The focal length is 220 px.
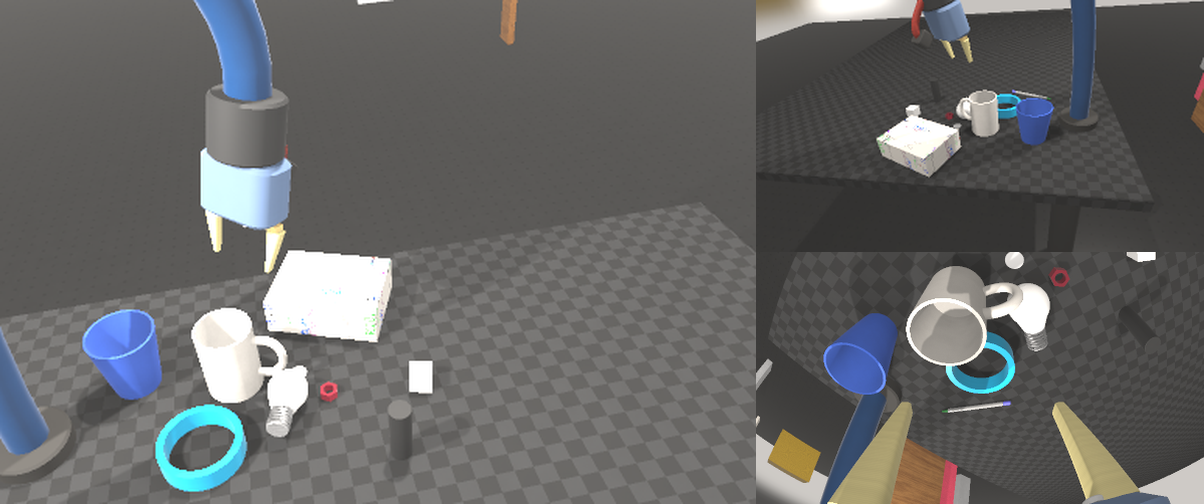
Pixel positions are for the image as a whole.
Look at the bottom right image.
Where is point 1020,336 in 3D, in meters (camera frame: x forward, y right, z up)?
(0.278, 0.053, 0.053)

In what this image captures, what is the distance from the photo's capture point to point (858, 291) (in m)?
0.228

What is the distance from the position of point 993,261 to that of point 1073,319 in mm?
124

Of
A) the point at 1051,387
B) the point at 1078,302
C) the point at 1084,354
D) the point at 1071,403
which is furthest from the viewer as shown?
the point at 1071,403

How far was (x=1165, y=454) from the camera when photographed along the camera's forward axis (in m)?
0.578

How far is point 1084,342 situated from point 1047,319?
0.068m

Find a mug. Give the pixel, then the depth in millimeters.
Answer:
(953, 322), 245 millimeters

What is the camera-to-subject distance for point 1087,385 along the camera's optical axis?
13.25 inches

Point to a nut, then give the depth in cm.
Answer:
[1061,280], 21.7 cm

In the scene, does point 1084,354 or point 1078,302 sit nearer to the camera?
point 1078,302

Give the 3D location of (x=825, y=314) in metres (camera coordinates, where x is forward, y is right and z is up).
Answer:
(0.247, -0.220, 0.094)

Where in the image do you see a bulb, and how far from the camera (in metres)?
(1032,315), 0.205 metres

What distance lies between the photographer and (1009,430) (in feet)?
1.426

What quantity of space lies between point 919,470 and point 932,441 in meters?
1.011

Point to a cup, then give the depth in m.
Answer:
(858, 363), 0.257 m

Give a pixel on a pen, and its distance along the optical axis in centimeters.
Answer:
[977,406], 37.3 centimeters

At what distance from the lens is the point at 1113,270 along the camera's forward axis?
0.203 metres

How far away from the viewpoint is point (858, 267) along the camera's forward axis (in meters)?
0.206

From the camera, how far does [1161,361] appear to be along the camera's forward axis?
0.957ft

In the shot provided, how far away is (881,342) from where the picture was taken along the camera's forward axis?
220 millimetres

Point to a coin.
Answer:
(1014, 259)

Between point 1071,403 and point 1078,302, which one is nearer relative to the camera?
point 1078,302

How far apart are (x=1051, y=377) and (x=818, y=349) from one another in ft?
1.259
